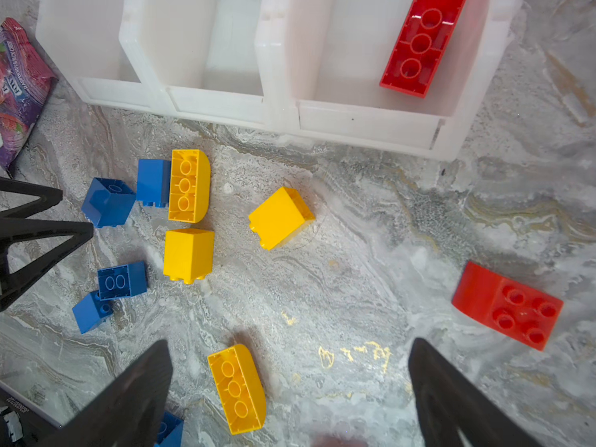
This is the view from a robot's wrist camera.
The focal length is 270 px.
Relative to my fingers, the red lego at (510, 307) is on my right.
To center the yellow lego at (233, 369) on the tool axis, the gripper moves 4.7 cm to the left and 14.2 cm down.
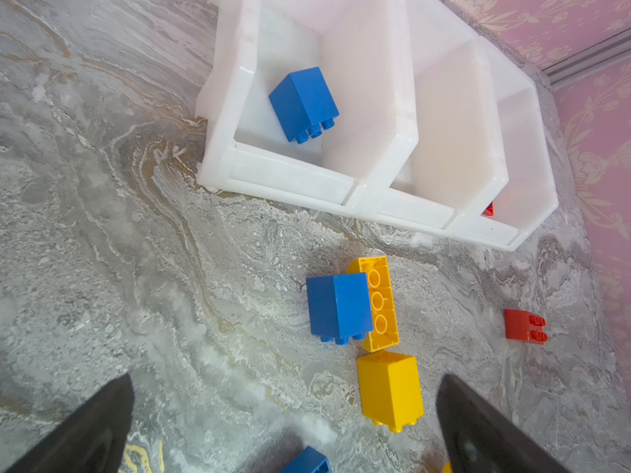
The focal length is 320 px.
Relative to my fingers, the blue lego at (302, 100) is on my right.
